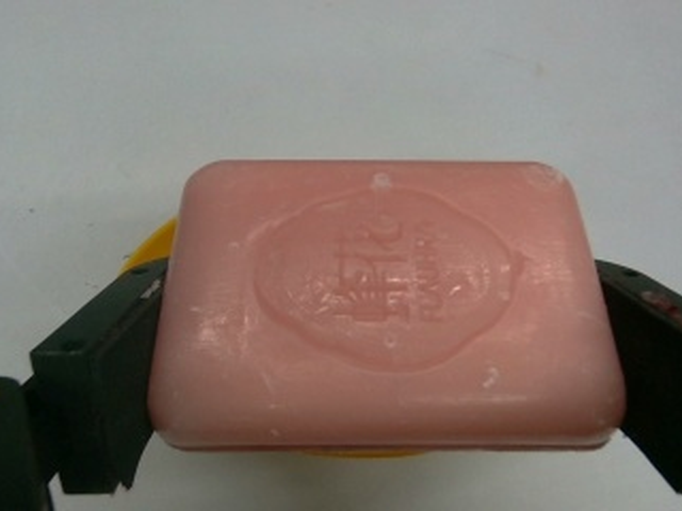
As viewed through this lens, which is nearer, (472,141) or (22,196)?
(22,196)

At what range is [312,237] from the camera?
7.8 centimetres

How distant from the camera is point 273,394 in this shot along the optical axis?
2.68 inches

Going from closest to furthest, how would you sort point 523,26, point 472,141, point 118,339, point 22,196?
point 118,339
point 22,196
point 472,141
point 523,26

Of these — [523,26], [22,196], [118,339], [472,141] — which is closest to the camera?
[118,339]

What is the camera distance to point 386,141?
206 millimetres

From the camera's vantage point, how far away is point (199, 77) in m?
0.209

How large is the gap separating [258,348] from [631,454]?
0.158 meters

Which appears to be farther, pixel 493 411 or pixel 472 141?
pixel 472 141

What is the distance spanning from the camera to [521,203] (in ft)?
0.274

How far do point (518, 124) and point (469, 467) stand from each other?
0.151 m

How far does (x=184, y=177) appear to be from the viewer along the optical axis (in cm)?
18.9

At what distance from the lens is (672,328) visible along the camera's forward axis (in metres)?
0.069

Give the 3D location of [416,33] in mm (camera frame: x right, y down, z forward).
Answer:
(38, -112, 234)

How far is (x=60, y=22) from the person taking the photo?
214 millimetres

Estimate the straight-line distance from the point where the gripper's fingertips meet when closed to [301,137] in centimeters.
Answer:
10.9

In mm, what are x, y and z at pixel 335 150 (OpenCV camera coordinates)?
(-2, -46, 201)

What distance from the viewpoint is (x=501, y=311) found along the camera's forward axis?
0.074 metres

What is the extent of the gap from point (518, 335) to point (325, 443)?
1.35 inches

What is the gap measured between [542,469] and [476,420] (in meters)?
0.114

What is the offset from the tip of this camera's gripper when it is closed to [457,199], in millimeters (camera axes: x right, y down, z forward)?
(14, -18, -31)

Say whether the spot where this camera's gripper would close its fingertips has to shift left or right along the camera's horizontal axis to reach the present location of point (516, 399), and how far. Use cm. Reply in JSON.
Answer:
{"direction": "right", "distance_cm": 1.9}

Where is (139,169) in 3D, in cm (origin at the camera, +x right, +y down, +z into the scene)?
(-8.3, -3.6, 18.8)

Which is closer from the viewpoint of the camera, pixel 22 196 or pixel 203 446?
pixel 203 446

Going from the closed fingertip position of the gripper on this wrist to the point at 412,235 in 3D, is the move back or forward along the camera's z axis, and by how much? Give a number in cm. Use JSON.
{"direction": "back", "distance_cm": 3.5}

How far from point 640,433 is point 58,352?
0.293 feet

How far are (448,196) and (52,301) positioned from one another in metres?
0.150
